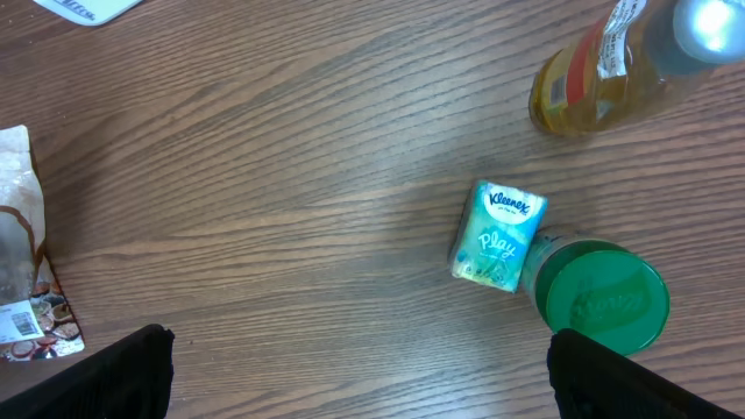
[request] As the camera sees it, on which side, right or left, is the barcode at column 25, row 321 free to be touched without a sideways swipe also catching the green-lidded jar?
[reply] left
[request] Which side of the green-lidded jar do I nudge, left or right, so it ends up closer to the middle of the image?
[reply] right
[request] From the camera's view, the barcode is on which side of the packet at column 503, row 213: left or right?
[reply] left
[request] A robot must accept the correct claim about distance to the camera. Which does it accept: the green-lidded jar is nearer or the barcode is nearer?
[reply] the green-lidded jar is nearer
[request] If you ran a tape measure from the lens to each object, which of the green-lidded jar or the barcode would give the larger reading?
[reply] the barcode
